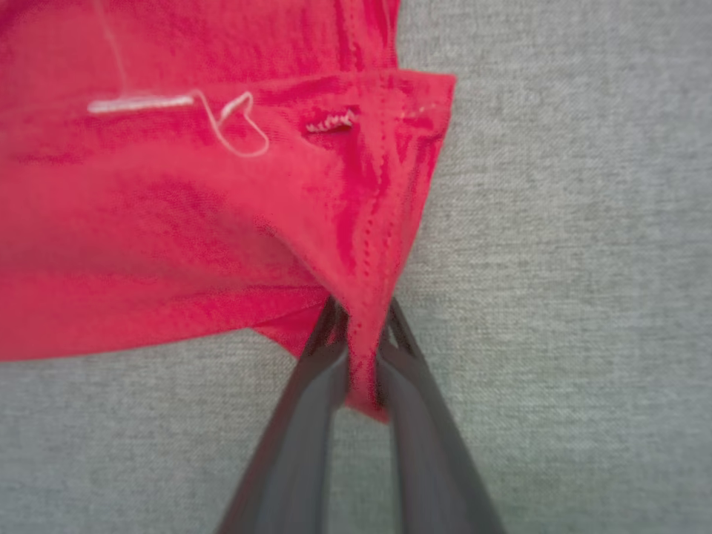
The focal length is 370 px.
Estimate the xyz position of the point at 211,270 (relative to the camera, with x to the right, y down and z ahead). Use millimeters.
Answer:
(-38, 1, 94)

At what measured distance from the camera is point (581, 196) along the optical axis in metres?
0.093

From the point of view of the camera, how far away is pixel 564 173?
9.4 cm

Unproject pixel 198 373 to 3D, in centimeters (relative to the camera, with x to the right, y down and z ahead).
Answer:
(-4.5, 3.1, 10.3)

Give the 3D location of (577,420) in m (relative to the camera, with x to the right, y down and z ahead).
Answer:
(0.057, 0.039, 0.094)

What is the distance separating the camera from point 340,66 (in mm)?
94

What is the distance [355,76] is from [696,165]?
0.090 m

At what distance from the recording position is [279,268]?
0.094 m

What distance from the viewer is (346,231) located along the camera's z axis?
0.085 meters

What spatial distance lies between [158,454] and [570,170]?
139 mm

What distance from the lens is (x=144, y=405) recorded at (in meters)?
0.104

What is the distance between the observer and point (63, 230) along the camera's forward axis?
9.2 cm

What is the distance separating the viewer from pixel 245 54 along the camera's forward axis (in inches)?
3.82

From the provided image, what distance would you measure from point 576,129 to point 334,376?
8.6 cm

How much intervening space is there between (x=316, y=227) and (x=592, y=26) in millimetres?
91

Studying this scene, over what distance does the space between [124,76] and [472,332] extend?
0.389ft

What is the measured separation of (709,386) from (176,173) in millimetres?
144

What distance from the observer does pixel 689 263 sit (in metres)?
0.091
